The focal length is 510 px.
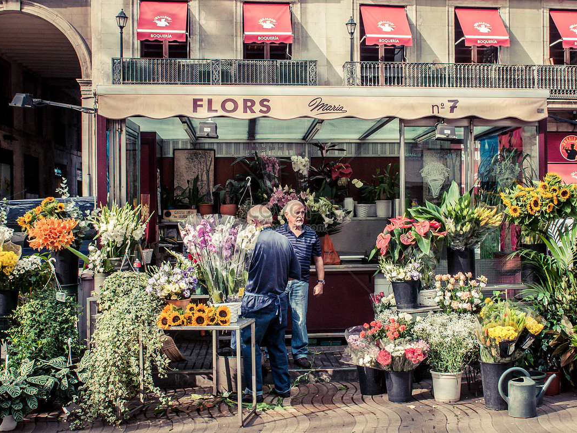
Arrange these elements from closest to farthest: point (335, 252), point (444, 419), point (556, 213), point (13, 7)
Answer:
point (444, 419), point (556, 213), point (335, 252), point (13, 7)

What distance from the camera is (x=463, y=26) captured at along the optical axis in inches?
669

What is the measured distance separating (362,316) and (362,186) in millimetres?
2092

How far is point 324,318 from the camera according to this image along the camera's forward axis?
657 cm

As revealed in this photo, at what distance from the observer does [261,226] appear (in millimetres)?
4589

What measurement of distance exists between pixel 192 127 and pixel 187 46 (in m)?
10.5

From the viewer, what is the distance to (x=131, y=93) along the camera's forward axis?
537 centimetres

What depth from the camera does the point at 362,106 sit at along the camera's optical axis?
563 centimetres

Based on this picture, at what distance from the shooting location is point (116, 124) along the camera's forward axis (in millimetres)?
5753

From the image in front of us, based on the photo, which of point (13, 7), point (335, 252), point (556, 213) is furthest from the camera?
point (13, 7)

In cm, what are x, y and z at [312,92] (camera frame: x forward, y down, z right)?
(559, -137, 27)

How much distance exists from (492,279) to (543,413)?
162 cm

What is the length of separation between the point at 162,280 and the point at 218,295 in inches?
20.1

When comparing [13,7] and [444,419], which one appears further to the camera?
[13,7]

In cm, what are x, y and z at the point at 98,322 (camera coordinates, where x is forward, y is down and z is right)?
(409, 85, -153)

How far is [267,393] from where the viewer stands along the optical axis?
4.82m

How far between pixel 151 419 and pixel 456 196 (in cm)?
371

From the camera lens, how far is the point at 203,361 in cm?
590

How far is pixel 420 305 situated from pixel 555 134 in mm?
14609

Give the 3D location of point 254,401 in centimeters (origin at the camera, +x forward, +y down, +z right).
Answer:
(428, 156, -28)

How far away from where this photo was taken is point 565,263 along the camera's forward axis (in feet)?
16.3

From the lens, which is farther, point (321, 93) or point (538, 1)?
point (538, 1)
